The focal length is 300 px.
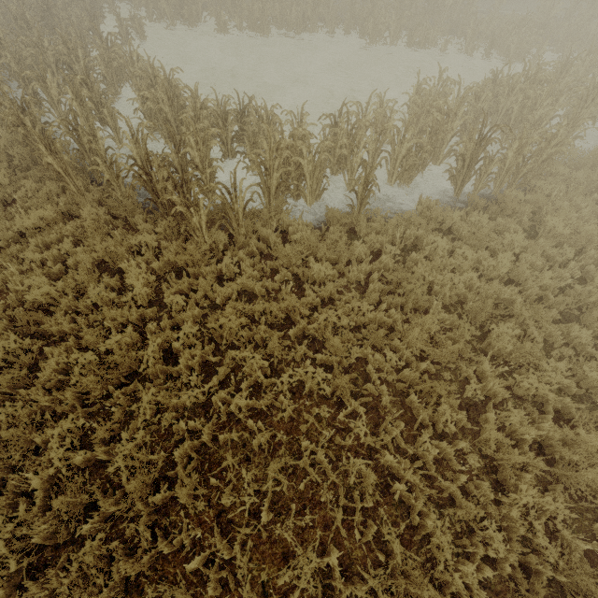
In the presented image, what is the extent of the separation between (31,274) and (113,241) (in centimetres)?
152

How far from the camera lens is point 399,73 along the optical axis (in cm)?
1402

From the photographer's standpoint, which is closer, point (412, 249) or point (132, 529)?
point (132, 529)

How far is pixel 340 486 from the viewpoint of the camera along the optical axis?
4188 millimetres

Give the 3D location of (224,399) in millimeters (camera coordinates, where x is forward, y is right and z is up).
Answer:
(4758, -1182, -1598)

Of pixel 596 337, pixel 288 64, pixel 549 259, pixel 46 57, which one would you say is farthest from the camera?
pixel 288 64

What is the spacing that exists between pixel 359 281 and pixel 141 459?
15.7 ft

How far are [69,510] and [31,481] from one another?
28.0 inches

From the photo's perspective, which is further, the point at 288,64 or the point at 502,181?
the point at 288,64

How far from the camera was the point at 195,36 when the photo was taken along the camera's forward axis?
50.4ft

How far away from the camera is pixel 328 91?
1273cm

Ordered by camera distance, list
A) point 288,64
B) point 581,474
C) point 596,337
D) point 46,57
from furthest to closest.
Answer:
point 288,64 → point 46,57 → point 596,337 → point 581,474

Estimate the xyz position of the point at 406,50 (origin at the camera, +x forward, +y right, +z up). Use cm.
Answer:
(1447, 522, 1200)

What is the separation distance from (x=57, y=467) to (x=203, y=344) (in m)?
2.60

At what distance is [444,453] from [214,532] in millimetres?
3404

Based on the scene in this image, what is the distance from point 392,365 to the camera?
521 cm

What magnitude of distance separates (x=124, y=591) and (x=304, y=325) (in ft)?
13.7

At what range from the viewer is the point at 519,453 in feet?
14.9

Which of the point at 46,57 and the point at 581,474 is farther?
the point at 46,57

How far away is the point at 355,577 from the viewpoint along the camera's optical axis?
144 inches

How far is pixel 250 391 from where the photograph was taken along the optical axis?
4.96 meters

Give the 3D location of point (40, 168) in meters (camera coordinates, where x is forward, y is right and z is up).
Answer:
(7.63, -6.60, 3.33)

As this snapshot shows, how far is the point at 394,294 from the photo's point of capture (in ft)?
20.2
